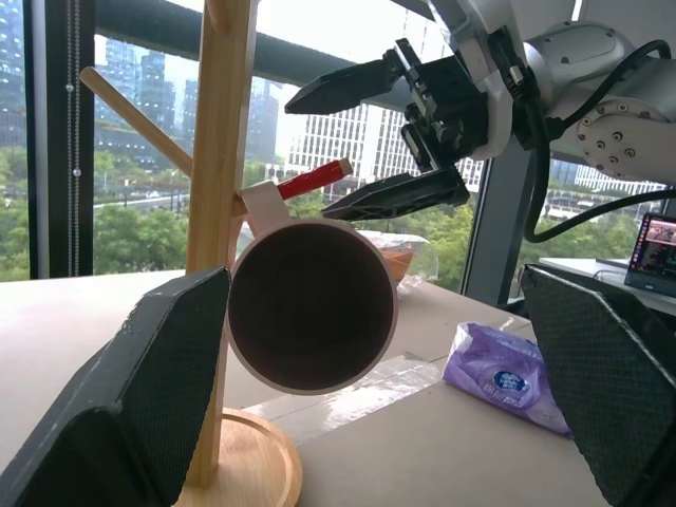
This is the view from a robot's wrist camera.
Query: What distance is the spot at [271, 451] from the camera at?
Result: Approx. 28.0 centimeters.
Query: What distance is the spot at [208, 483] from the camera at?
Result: Approx. 24.3 centimeters.
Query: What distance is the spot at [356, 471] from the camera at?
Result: Approx. 29.1 centimeters.
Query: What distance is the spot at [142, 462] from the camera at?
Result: Approx. 6.0 centimeters.
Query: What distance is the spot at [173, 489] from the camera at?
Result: Approx. 6.8 centimeters.
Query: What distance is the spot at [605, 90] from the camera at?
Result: Approx. 23.9 centimeters.
